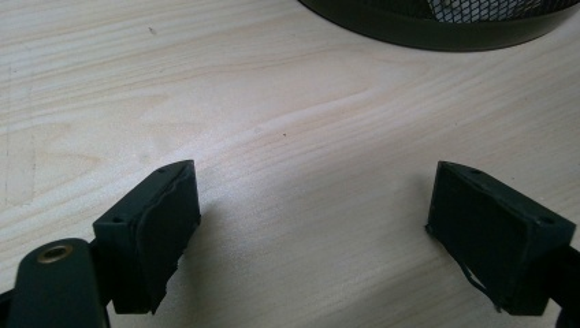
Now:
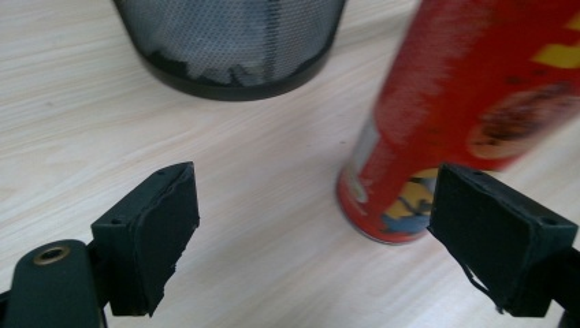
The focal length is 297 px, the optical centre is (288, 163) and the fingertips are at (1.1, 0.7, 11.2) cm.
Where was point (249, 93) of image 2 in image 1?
[455, 37]
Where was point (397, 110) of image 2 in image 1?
out of view
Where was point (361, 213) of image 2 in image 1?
out of view
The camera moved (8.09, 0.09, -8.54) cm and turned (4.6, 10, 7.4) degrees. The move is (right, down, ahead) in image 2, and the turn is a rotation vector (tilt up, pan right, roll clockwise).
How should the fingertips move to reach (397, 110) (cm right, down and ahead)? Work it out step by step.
Match in image 1: out of view, so can't triangulate
Depth ≈ 12.8 cm
Right of the camera = (x - centre x) * depth / focal length = (397 - 288) * 12.8 / 297 = 4.7 cm
Down from the camera = (y - centre y) * depth / focal length = (110 - 163) * 12.8 / 297 = -2.3 cm
From the fingertips = (right, down, depth) - fingertips = (4.7, -2.3, 12.8) - (1.1, 0.7, 11.2) = (3.6, -3.0, 1.6) cm
If I closed now, would that point be between the fingertips? no
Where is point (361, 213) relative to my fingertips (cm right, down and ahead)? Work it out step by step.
Match in image 1: out of view, so can't triangulate
Depth ≈ 17.9 cm
Right of the camera = (x - centre x) * depth / focal length = (361 - 288) * 17.9 / 297 = 4.4 cm
Down from the camera = (y - centre y) * depth / focal length = (213 - 163) * 17.9 / 297 = 3.0 cm
From the fingertips = (right, down, depth) - fingertips = (4.4, 3.0, 17.9) - (1.1, 0.7, 11.2) = (3.3, 2.3, 6.7) cm
If I closed now, would that point be between the fingertips? no
